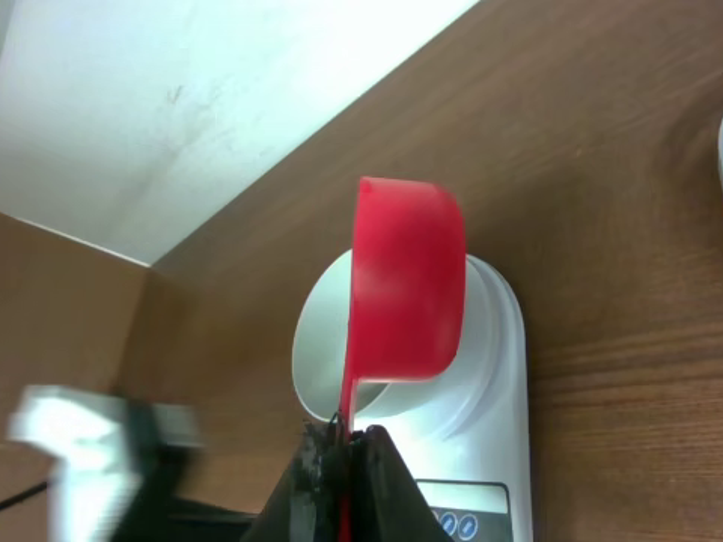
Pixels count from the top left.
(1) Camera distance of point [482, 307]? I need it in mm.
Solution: 303
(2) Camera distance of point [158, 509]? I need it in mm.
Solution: 207
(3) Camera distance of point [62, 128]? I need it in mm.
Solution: 727
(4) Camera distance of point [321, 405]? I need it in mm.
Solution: 319
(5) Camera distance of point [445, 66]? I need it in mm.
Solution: 503
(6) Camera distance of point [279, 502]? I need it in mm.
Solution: 63
